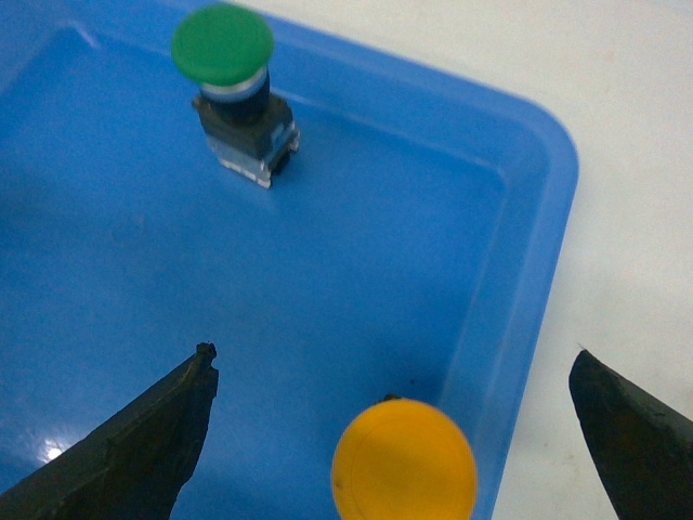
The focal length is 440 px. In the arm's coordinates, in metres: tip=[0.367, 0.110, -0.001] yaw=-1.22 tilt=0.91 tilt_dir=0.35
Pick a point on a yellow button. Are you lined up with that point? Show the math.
Yellow button: pixel (402, 462)
Spot straight below the gripper: (387, 385)
Error right in the picture ~ 0.003 m
Error up in the picture ~ -0.020 m
Picture right, in the arm's axes = (cos(yaw), sin(yaw)) = (cos(-1.22), sin(-1.22)) = (0.344, -0.939)
Picture up, in the arm's axes = (-sin(yaw), cos(yaw)) = (0.939, 0.344)
Move = error right * picture right + error up * picture up = 0.003 * (0.344, -0.939) + (-0.020) * (0.939, 0.344) = (-0.018, -0.010) m
New position = tip + move = (0.367, 0.110) + (-0.018, -0.010) = (0.349, 0.100) m
Length of the move = sqrt((-0.018)**2 + (-0.010)**2) = 0.021 m
Lined up (within 0.02 m)? 0.021 >= 0.02, so no
